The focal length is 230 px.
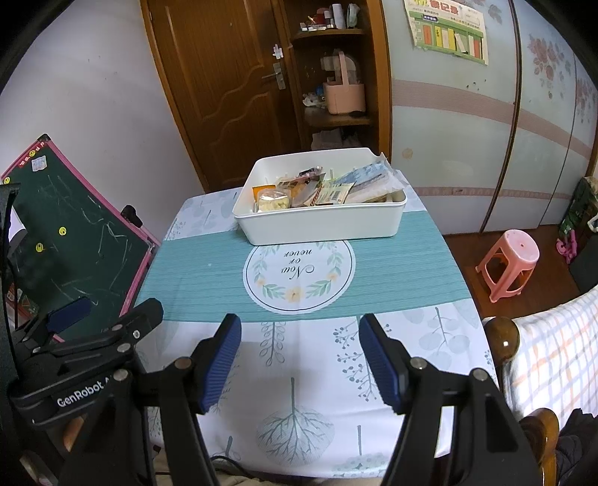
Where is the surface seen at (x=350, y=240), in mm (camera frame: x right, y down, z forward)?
(97, -32, 427)

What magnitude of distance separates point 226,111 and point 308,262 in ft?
4.658

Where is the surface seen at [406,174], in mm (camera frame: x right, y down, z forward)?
(504, -396, 951)

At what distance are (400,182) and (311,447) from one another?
1.439 ft

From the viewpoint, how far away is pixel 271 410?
9.88 inches

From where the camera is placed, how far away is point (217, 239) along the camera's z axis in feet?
1.629

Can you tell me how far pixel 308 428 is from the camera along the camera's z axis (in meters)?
0.229

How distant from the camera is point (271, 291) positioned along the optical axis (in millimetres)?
380

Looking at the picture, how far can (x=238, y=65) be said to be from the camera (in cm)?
102.2

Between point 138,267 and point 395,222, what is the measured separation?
0.815m

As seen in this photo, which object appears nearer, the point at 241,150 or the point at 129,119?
the point at 129,119

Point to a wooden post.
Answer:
[501,336]

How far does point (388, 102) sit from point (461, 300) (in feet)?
2.554

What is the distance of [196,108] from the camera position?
1.225m

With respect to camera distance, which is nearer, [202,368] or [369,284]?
[202,368]

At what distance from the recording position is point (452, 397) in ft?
0.204

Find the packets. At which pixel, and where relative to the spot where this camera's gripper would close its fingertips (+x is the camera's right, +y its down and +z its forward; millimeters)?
[324,192], offset (48, -165, 308)

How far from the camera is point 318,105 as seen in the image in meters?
1.079

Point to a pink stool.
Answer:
(510, 261)
